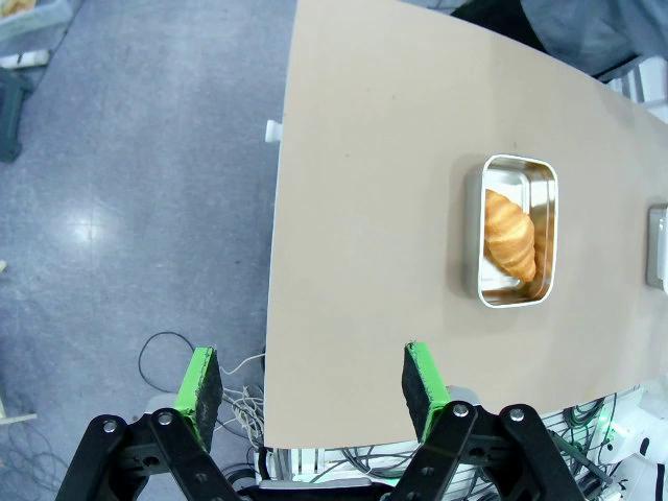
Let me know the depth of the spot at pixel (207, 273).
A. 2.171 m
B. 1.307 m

B

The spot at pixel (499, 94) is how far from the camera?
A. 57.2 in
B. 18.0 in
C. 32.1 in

B

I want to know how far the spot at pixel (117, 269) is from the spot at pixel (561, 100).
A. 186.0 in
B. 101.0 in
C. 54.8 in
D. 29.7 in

C

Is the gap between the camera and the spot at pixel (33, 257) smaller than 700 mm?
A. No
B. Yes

A

